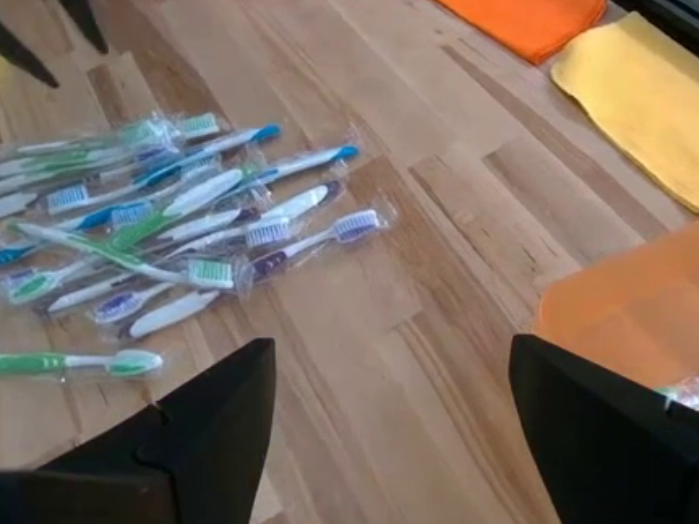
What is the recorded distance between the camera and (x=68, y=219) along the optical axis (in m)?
0.39

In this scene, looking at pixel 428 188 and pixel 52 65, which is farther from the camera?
pixel 52 65

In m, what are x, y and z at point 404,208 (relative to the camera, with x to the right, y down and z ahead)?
(0.038, -0.037, 0.359)

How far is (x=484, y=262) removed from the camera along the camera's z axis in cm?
33.1

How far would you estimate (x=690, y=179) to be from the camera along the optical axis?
0.34 metres

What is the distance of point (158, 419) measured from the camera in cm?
6.9

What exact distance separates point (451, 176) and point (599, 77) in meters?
0.14

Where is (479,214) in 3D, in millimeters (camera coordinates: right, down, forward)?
(86, -31, 348)

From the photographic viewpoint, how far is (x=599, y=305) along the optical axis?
0.980 ft

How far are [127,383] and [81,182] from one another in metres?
0.18

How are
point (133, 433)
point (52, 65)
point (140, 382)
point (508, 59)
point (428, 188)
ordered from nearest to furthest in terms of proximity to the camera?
point (133, 433), point (140, 382), point (428, 188), point (508, 59), point (52, 65)

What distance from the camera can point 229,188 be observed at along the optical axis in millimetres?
380

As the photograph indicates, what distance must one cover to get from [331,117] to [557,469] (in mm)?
356

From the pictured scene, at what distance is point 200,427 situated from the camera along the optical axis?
0.219 ft

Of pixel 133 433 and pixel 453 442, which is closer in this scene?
pixel 133 433

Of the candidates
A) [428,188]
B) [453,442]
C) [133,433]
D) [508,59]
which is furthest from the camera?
[508,59]

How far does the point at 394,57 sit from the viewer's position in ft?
1.41

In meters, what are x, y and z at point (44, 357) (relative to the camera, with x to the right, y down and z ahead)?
(-0.196, 0.061, 0.335)

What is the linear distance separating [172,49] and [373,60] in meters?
0.19

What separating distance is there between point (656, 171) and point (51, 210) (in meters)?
0.43

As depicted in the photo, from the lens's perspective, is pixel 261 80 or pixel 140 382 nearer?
pixel 140 382

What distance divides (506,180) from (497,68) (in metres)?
0.11

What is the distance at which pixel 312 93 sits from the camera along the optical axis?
16.69 inches
